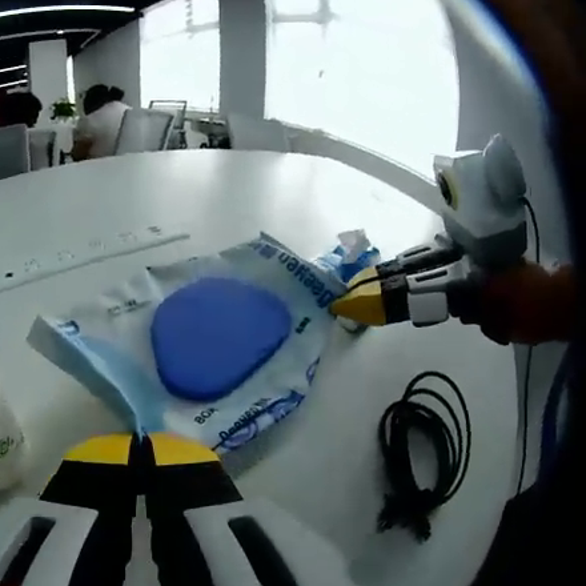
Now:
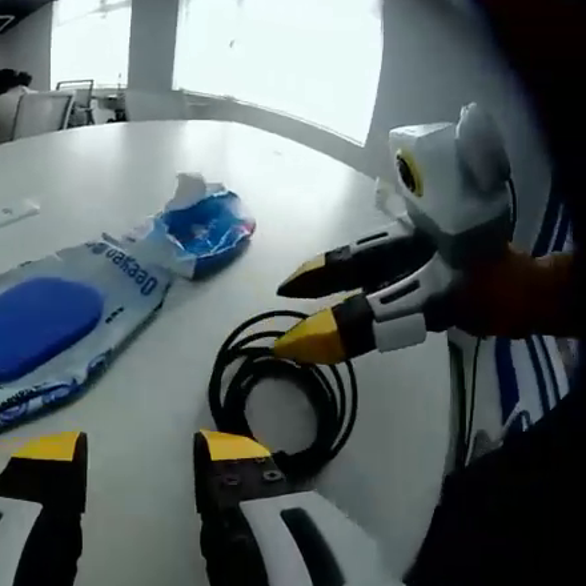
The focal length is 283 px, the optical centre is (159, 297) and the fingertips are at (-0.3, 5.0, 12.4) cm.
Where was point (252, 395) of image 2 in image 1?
[407, 439]
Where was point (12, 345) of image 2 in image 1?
[211, 355]
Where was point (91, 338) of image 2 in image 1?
[289, 349]
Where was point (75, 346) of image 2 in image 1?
[277, 361]
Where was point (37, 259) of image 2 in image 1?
[202, 256]
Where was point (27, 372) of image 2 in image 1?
[233, 388]
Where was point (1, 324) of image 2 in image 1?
[188, 328]
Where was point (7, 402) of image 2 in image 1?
[234, 427]
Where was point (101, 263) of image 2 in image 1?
[275, 268]
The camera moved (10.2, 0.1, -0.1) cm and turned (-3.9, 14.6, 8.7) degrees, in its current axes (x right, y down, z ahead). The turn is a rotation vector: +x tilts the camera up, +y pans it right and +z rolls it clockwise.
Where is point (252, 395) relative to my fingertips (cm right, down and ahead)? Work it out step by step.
Match in image 1: (407, 439)
Lens distortion: too large to triangulate
Estimated depth ≈ 16.9 cm
Right of the camera ≈ 6.1 cm
Down from the camera ≈ 6.3 cm
From the fingertips = (right, down, depth) - fingertips = (6.1, 6.3, 16.9) - (-0.3, 5.0, 12.4) = (6.4, 1.3, 4.5) cm
Would the fingertips close on that exact spot? no
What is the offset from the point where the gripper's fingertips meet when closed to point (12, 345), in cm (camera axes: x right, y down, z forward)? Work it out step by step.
Match in image 1: (211, 355)
Lens distortion: too large to triangulate
Estimated depth ≈ 17.5 cm
Right of the camera ≈ -10.1 cm
Down from the camera ≈ 3.3 cm
From the fingertips = (right, down, depth) - fingertips = (-10.1, 3.3, 17.5) - (-0.3, 5.0, 12.4) = (-9.8, -1.7, 5.1) cm
Would the fingertips close on that exact spot? no
